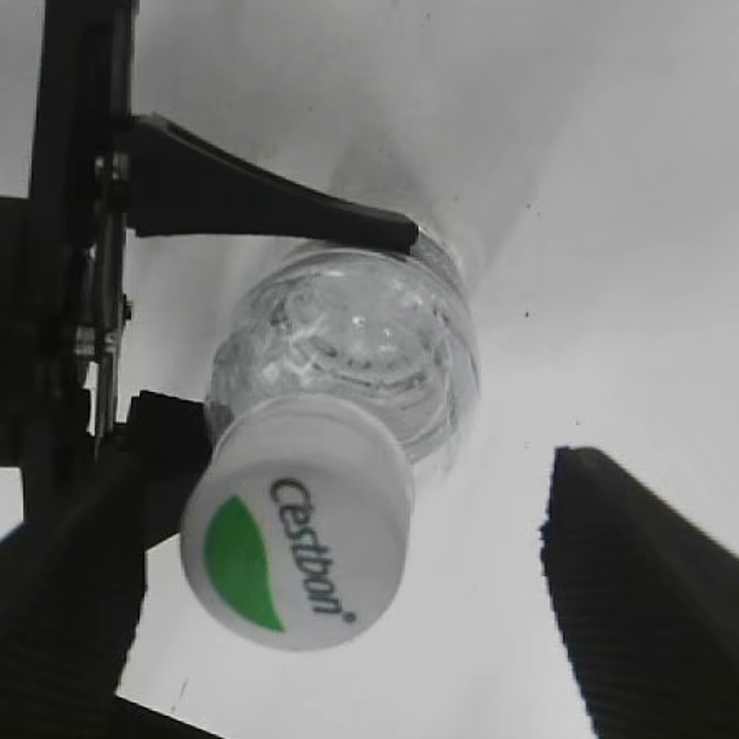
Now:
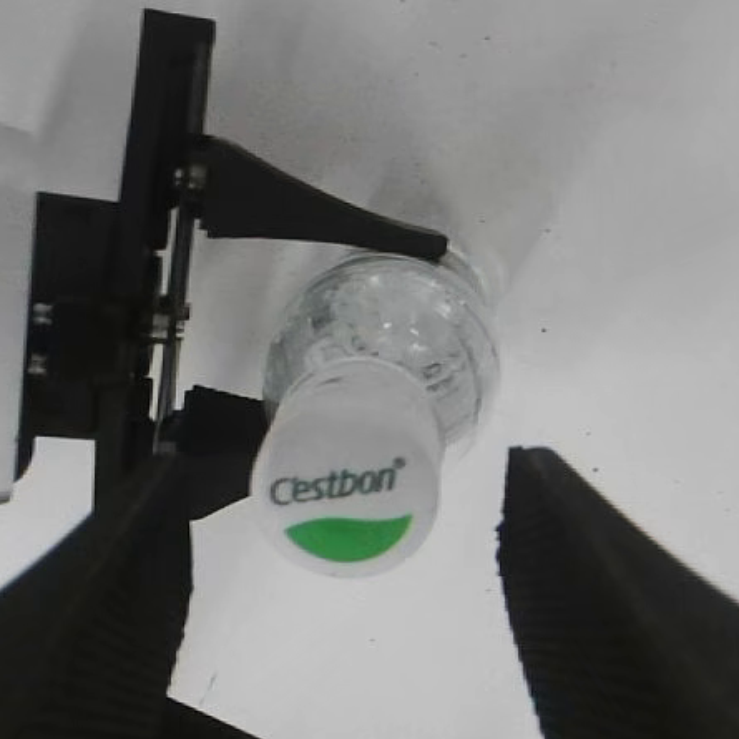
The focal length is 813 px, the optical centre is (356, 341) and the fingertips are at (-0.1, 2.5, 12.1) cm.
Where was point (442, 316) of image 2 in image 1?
[413, 313]
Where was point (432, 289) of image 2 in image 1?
[401, 285]
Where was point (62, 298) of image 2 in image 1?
out of view
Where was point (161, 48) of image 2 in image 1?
[70, 21]
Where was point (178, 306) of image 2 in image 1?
[107, 315]
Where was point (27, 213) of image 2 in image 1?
out of view
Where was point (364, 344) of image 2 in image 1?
[327, 346]
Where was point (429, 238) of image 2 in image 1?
[395, 227]
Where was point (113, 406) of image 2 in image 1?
[37, 431]
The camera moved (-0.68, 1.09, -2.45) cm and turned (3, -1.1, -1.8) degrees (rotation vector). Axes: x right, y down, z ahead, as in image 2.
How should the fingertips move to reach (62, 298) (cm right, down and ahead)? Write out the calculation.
Same point in image 1: out of view, so can't triangulate
Depth by eye ≈ 19.0 cm
Right of the camera = (x - centre x) × depth / focal length = (62 - 356) × 19.0 / 813 = -6.9 cm
Down from the camera = (y - centre y) × depth / focal length = (298 - 341) × 19.0 / 813 = -1.0 cm
Offset = (right, down, depth) - fingertips = (-6.9, -1.0, 19.0) - (-0.1, 2.5, 12.1) = (-6.8, -3.5, 6.9) cm
Between the fingers? no
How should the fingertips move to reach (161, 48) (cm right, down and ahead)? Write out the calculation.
Same point in image 1: (70, 21)
Lens distortion: small
Without the rotation = (70, 21) rotated by (-3, 1.1, 1.8) degrees = (102, 63)
Parallax in x = 102 - 161 = -59 px
Pixels from centre = 102 - 356 = -254 px
Depth = (focal length × move right - pixels from centre × move ahead) / parallax = (813 × (-0.68) - (-254) × (-2.45)) / (-59) = (-552.84 - 622.3) / (-59) = -1175.14 / (-59) = 19.9 cm
Right of the camera = (x - centre x) × depth / focal length = (161 - 356) × 19.9 / 813 = -4.8 cm
Down from the camera = (y - centre y) × depth / focal length = (48 - 341) × 19.9 / 813 = -7.2 cm
Offset = (right, down, depth) - fingertips = (-4.8, -7.2, 19.9) - (-0.1, 2.5, 12.1) = (-4.7, -9.7, 7.8) cm
Between the fingers? no
